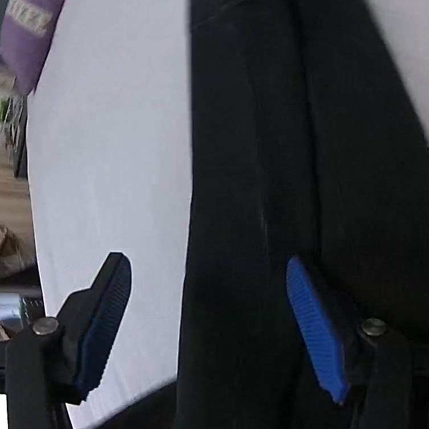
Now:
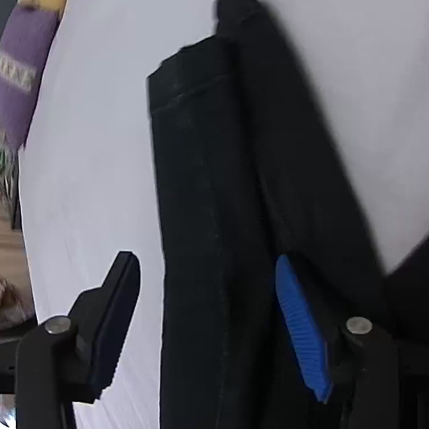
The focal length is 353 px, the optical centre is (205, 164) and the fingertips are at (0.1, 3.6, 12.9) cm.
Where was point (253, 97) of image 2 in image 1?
[306, 16]
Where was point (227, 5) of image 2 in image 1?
out of view
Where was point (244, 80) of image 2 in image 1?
[295, 1]
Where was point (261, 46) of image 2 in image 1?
out of view
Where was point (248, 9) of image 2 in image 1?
out of view
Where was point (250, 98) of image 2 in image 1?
[303, 17]
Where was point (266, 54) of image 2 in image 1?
out of view
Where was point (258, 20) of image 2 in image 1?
out of view
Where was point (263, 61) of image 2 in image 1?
out of view
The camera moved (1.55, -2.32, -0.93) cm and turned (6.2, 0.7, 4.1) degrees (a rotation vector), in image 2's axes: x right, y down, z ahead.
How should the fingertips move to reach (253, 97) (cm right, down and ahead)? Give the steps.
Same point in image 1: (306, 16)
Lens distortion: too large to triangulate
Estimated depth ≈ 14.7 cm
Right of the camera = (x - centre x) · depth / focal length = (253 - 205) · 14.7 / 353 = 2.0 cm
Down from the camera = (y - centre y) · depth / focal length = (97 - 164) · 14.7 / 353 = -2.8 cm
From the fingertips = (right, down, depth) - fingertips = (2.0, -2.8, 14.7) - (0.1, 3.6, 12.9) = (1.9, -6.4, 1.8) cm
Would closing now pinch that exact spot? no
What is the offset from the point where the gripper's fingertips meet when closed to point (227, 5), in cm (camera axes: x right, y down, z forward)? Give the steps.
Same point in image 1: out of view, so can't triangulate
Estimated depth ≈ 17.0 cm
Right of the camera ≈ 1.2 cm
Down from the camera ≈ -8.3 cm
From the fingertips = (right, down, depth) - fingertips = (1.2, -8.3, 17.0) - (0.1, 3.6, 12.9) = (1.1, -11.9, 4.1) cm
Would closing now pinch that exact spot? no
